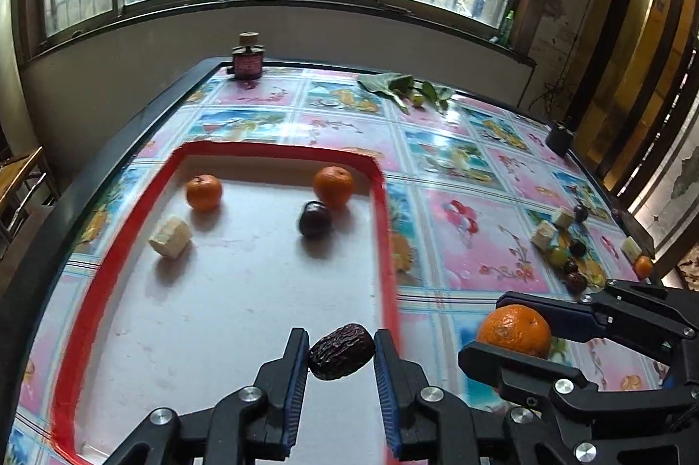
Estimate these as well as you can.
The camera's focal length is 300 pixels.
whats closer to the camera the red-rimmed tray at x=98, y=290 or the wrinkled brown date at x=341, y=358
Answer in a sentence.
Answer: The nearer one is the wrinkled brown date.
What's the grasp width for the dark plum at x=314, y=219, in mm? Answer in a sentence.
Answer: I'd estimate 26 mm.
depth of the dark plum at x=314, y=219
Report lengths in mm. Answer in a sentence.
Answer: I'd estimate 231 mm.
